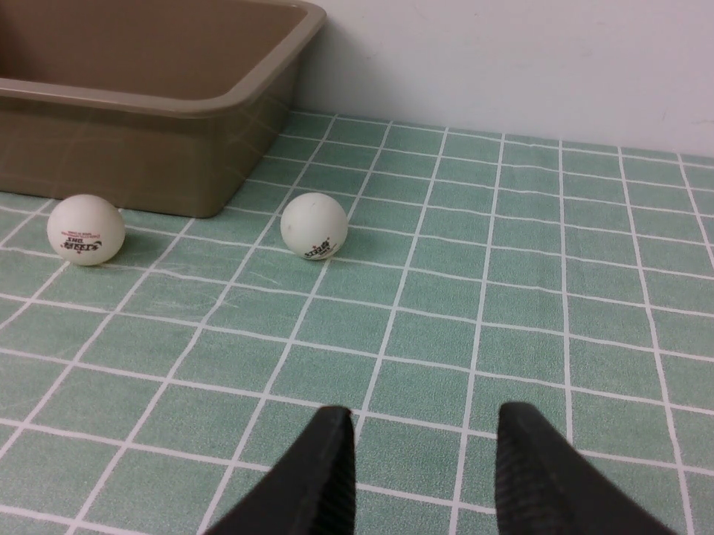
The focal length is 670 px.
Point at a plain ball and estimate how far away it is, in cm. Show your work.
Position in the image: (85, 221)
Opposite edges: (58, 203), (112, 257)
Size in the image = √((112 - 58)² + (257 - 203)²) = 76 px
True size ≈ 4.1 cm
Distance from the camera = focal length × true size / size in the image = 670 × 4.1 / 76 = 36.1 cm
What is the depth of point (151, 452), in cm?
29.2
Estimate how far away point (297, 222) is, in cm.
39.2
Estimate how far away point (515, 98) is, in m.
0.565
